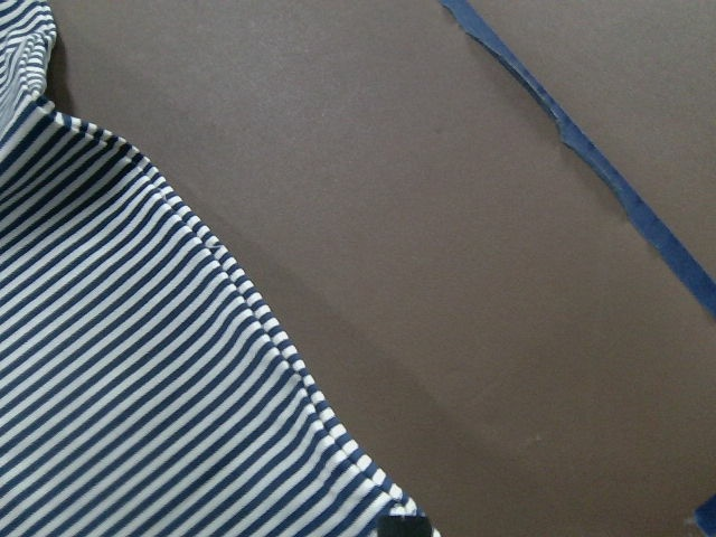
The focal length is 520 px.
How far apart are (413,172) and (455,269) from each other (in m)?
0.04

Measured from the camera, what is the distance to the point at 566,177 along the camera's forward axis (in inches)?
8.44

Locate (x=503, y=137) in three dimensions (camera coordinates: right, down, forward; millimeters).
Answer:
(61, -55, 219)

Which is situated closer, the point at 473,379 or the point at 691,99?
the point at 473,379

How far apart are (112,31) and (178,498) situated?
205 mm

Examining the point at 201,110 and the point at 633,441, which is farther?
the point at 201,110

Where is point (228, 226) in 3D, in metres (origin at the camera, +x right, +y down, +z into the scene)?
(-0.054, -0.017, 0.216)

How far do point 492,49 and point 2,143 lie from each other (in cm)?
20.8

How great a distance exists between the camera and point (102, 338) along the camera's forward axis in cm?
19.7

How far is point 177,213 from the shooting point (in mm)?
208

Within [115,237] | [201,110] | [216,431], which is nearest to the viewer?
[216,431]

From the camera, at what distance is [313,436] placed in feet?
0.58

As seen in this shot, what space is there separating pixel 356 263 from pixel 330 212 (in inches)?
0.97

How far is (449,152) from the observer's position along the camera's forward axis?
0.718 ft

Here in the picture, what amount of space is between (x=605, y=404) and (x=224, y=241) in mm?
163

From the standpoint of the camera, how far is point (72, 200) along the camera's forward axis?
0.697 ft

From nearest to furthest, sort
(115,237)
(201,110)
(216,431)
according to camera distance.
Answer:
(216,431)
(115,237)
(201,110)

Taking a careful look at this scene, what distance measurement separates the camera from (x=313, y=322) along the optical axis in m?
0.21

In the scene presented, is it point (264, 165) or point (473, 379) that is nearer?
point (473, 379)

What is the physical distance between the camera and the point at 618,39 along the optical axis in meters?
0.23

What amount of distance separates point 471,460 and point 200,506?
3.84 inches

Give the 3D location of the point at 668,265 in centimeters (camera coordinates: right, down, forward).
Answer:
(12.2, 0.0, 20.5)

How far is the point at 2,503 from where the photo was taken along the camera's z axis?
182mm
